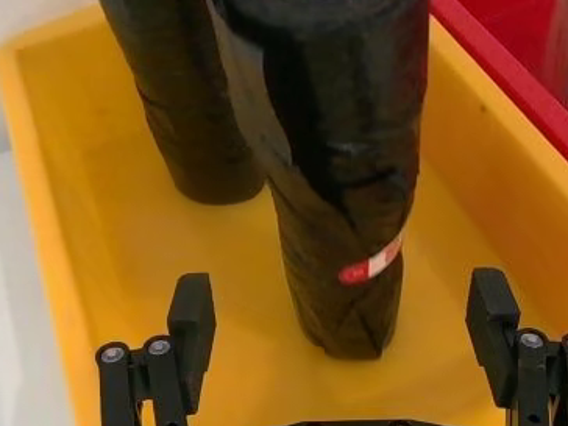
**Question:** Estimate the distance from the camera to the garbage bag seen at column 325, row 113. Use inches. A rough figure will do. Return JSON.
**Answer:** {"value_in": 5}

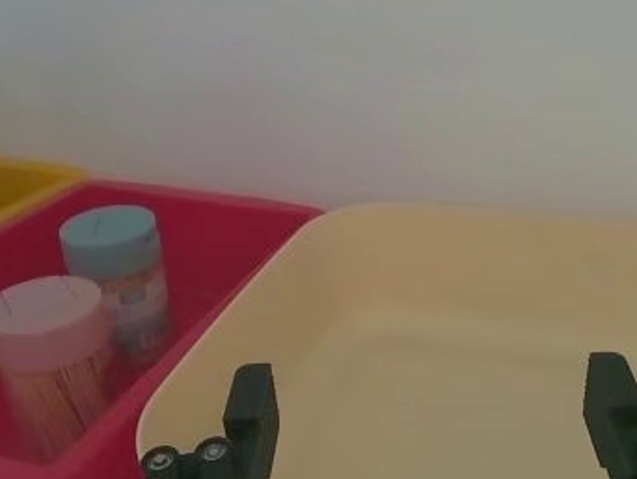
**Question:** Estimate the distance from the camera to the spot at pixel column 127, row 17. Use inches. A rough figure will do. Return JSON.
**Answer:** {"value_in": 19}

